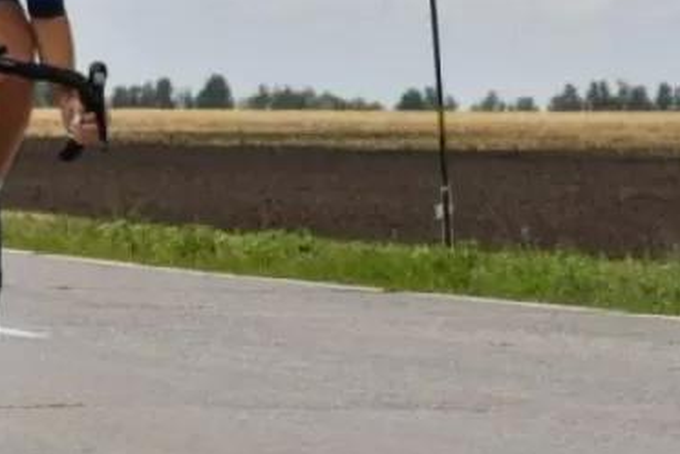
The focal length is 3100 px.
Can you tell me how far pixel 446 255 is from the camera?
20.3m

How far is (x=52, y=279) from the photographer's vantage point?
1876 cm

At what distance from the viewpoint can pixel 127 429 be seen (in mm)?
9863

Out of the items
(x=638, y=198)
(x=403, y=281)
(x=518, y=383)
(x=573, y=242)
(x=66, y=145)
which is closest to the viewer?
(x=66, y=145)

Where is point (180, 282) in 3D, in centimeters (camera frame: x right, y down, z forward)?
(-96, 34, 1861)

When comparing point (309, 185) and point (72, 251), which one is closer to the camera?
point (72, 251)

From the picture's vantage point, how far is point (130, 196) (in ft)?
150

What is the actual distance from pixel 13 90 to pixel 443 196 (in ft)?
50.8

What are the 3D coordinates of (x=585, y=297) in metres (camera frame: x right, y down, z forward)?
(1.38, 0.39, 17.60)

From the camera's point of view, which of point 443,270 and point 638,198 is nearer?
point 443,270

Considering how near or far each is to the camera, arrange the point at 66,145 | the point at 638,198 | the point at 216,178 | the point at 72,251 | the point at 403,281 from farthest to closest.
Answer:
the point at 216,178 → the point at 638,198 → the point at 72,251 → the point at 403,281 → the point at 66,145

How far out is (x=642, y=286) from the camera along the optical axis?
17.5m

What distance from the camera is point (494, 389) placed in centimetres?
1137

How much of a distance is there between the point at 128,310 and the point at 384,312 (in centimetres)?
131

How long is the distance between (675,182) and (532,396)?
159ft

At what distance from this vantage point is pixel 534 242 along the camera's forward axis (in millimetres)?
31885

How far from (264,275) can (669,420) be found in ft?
32.6

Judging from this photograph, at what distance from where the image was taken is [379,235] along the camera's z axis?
33.9 metres

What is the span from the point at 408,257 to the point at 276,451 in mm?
11034

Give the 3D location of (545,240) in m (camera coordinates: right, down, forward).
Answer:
(2.19, 0.14, 33.36)

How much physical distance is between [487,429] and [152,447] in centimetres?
117

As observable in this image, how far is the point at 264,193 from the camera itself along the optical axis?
5088 cm
